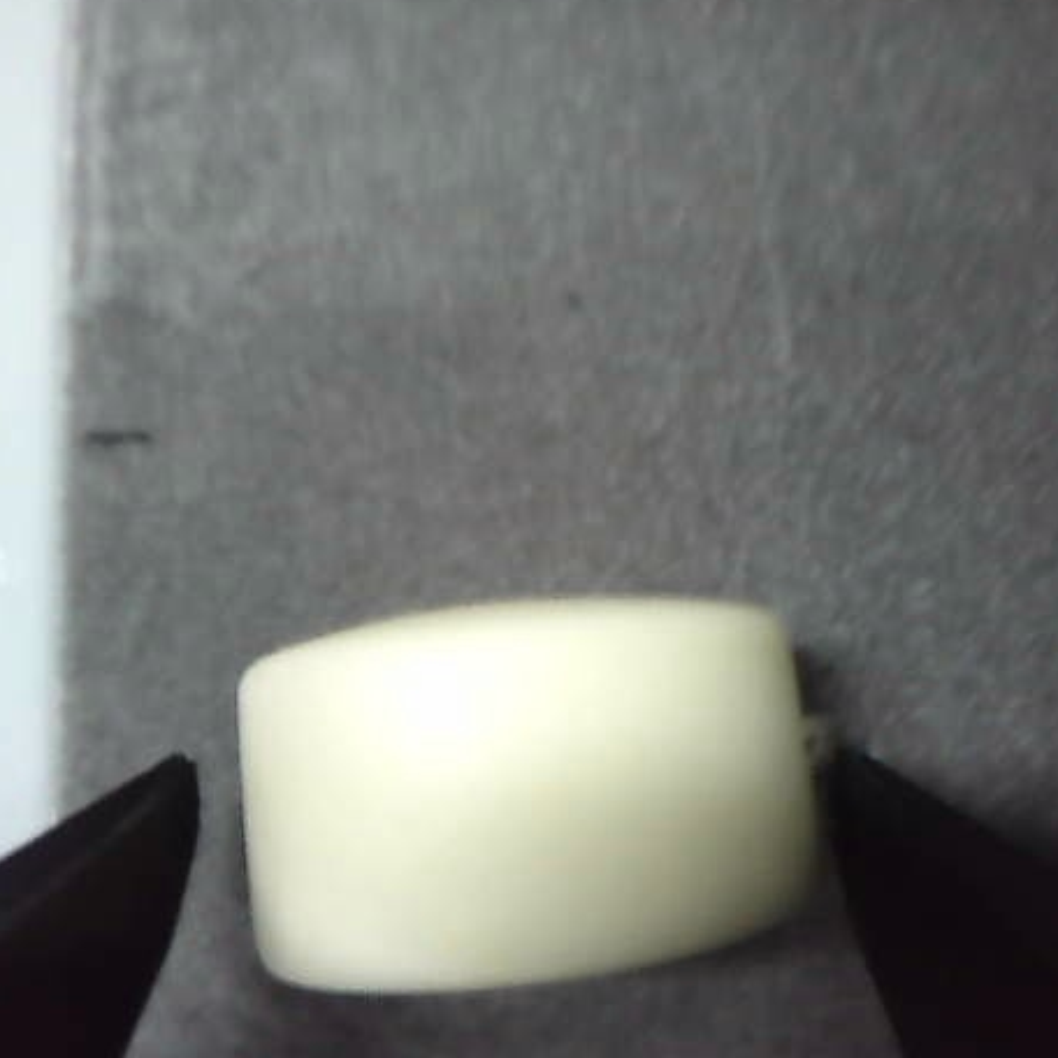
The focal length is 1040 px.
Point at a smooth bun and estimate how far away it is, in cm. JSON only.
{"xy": [530, 787], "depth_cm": 9.4}
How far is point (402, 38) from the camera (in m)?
0.152
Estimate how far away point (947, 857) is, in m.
0.095
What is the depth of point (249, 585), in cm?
13.8
